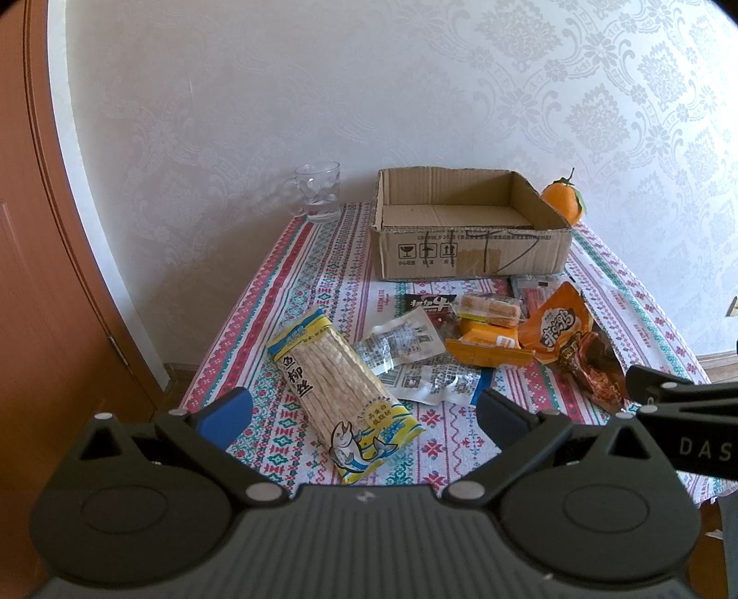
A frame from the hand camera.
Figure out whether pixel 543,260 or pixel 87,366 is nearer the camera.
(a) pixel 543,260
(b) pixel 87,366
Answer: (a)
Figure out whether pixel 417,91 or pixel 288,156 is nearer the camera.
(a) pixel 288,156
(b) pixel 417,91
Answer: (b)
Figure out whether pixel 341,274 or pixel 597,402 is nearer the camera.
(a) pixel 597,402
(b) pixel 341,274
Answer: (a)
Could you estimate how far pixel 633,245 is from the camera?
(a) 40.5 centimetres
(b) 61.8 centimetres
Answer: (b)
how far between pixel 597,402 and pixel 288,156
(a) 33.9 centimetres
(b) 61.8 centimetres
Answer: (b)
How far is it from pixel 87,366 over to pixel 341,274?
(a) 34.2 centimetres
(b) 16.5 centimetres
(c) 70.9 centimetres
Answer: (c)
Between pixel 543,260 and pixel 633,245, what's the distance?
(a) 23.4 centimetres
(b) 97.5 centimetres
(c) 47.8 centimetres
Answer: (c)
